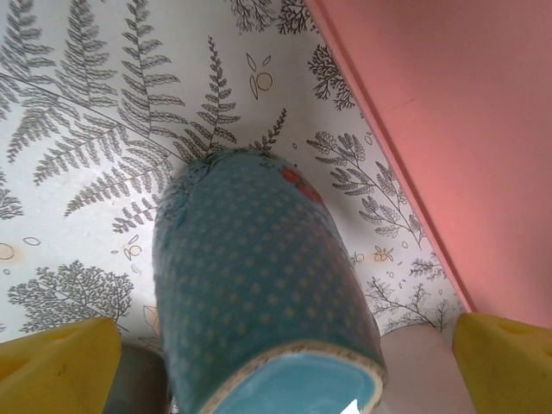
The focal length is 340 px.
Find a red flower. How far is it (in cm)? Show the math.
Position in the image: (290, 174)
Opposite edges: (282, 167), (321, 200)
Apparent size = √((321 - 282)² + (200 - 167)²) = 51 px
Real size ≈ 2.2 cm
Depth = focal length · real size / apparent size = 340 · 2.2 / 51 = 14.7 cm
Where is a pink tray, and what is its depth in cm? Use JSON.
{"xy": [449, 78], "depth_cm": 16.4}
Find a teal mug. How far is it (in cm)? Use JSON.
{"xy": [269, 329], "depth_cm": 7.9}
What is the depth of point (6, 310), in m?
0.169
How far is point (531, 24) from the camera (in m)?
0.161
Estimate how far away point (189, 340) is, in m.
0.088
